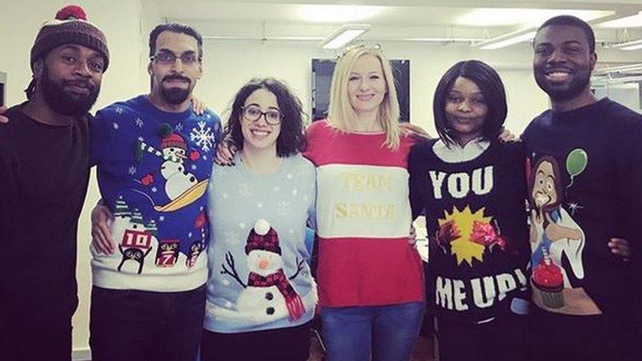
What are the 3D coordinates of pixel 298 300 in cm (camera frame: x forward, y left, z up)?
(215, 8, -43)

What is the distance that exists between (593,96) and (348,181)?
916mm

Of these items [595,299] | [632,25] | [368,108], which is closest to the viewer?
[595,299]

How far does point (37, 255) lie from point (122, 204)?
31cm

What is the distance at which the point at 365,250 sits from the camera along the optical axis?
225 cm

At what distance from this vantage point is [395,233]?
2.28m

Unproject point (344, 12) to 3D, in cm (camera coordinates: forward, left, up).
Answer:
(709, -27, 198)

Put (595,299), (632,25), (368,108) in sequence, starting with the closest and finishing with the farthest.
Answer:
(595,299) < (368,108) < (632,25)

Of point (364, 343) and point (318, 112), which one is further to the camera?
point (318, 112)

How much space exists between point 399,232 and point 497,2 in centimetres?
391

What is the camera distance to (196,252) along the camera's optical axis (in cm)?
210

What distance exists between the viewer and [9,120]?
1.95 metres

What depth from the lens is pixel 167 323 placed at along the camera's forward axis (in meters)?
2.08

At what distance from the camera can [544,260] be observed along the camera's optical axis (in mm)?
2059

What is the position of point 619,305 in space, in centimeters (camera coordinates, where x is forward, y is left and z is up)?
(197, -98, -41)

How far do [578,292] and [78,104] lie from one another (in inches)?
70.3

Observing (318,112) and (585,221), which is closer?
(585,221)

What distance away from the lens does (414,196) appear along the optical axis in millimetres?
2305

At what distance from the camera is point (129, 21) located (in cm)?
412

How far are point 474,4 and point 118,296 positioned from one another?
15.2 ft

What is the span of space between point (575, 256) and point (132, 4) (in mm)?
3335

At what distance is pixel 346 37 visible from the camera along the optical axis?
6.96m
